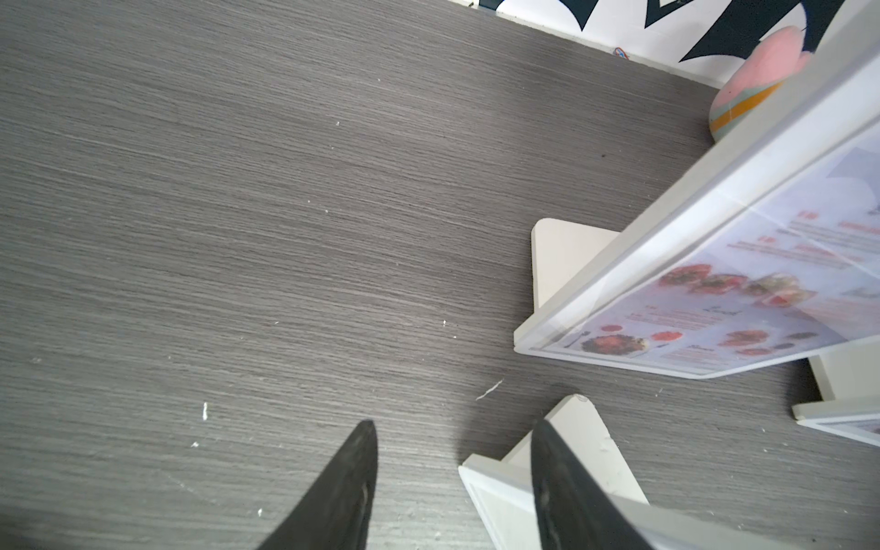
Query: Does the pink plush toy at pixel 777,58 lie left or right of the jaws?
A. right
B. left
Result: A
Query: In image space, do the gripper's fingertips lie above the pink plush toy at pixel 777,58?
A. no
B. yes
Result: A
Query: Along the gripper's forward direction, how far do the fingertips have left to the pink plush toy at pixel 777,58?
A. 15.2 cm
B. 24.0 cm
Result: B
